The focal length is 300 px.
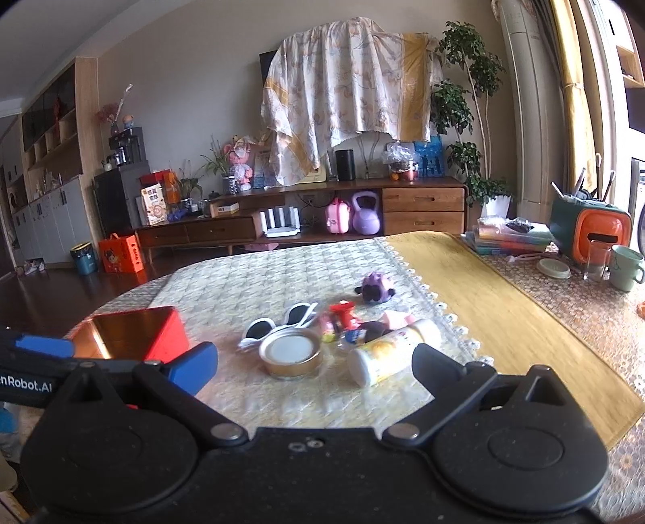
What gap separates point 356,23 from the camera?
4.681ft

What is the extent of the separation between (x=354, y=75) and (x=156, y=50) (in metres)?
1.808

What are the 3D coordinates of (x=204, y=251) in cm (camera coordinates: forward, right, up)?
(231.7, -90.3, 19.3)

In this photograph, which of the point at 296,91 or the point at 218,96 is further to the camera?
the point at 218,96

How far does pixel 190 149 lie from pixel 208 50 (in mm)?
847

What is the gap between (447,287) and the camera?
49.0 cm

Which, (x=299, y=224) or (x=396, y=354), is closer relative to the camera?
(x=396, y=354)

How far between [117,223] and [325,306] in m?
2.552

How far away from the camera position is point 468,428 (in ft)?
0.174

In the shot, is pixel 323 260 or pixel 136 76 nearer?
pixel 323 260

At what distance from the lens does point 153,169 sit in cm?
230.2

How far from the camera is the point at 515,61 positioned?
1114 millimetres

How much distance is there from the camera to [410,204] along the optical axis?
1.661 meters

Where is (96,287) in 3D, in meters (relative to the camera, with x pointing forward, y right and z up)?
(2.011, -1.823, -0.103)

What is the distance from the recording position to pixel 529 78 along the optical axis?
1093 millimetres

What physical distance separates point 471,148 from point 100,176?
2.938m

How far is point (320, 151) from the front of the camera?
1.854 meters

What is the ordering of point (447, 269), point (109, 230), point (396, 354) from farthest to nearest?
point (109, 230) > point (447, 269) > point (396, 354)

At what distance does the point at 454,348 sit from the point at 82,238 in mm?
3390

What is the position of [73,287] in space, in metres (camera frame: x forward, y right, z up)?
(2.109, -2.248, -0.111)

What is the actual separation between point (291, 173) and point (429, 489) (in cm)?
207.7

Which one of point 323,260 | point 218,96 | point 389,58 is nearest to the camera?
point 323,260

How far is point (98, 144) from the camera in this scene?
7.292ft
